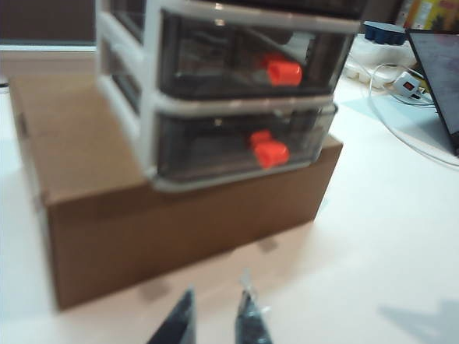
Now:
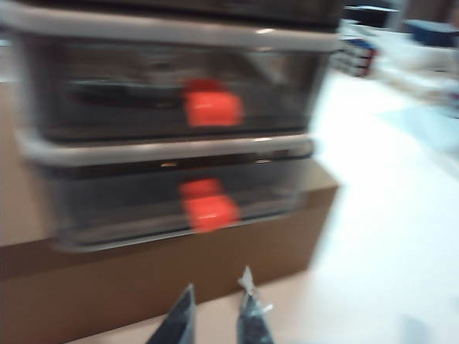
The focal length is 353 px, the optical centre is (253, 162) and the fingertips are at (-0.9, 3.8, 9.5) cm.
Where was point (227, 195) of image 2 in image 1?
[281, 142]
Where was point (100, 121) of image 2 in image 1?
[202, 84]
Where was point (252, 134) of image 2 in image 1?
[299, 96]
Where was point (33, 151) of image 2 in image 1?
[161, 105]
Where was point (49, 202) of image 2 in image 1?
[156, 148]
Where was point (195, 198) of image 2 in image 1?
[261, 144]
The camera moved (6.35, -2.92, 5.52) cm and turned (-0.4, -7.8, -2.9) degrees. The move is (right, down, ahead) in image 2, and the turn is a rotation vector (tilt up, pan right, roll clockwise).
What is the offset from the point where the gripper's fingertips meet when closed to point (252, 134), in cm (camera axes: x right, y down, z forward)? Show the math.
In image 1: (299, 96)
Lens distortion: small
Without the rotation = (299, 96) rotated by (0.4, 7.8, 2.9) degrees = (353, 95)
Disparity in x = 353 - 252 = 101 px
Pixels from centre = 353 - 253 = 100 px
Depth = (focal length * move right - pixels from centre * move ahead) / disparity = (353 * 6.35 - 100 * 5.52) / 101 = (2241.55 - 552) / 101 = 1689.55 / 101 = 16.7 cm
Right of the camera = (x - centre x) * depth / focal length = (252 - 253) * 16.7 / 353 = 0.0 cm
Down from the camera = (y - centre y) * depth / focal length = (134 - 162) * 16.7 / 353 = -1.3 cm
Offset = (right, down, depth) - fingertips = (0.0, -1.3, 16.7) - (-0.9, 3.8, 9.5) = (0.9, -5.1, 7.2) cm
Would the fingertips close on that exact spot? no
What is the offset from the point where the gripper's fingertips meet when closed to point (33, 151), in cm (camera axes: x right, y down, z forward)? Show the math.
In image 1: (161, 105)
Lens distortion: small
Without the rotation = (161, 105) rotated by (0.4, 7.8, 2.9) degrees = (214, 101)
Disparity in x = 214 - 33 = 181 px
Pixels from centre = 214 - 253 = -39 px
Depth = (focal length * move right - pixels from centre * move ahead) / disparity = (353 * 6.35 - (-39) * 5.52) / 181 = (2241.55 - (-215.28)) / 181 = 2456.83 / 181 = 13.6 cm
Right of the camera = (x - centre x) * depth / focal length = (33 - 253) * 13.6 / 353 = -8.5 cm
Down from the camera = (y - centre y) * depth / focal length = (151 - 162) * 13.6 / 353 = -0.4 cm
Offset = (right, down, depth) - fingertips = (-8.5, -0.4, 13.6) - (-0.9, 3.8, 9.5) = (-7.6, -4.2, 4.1) cm
Would the fingertips close on that exact spot? no
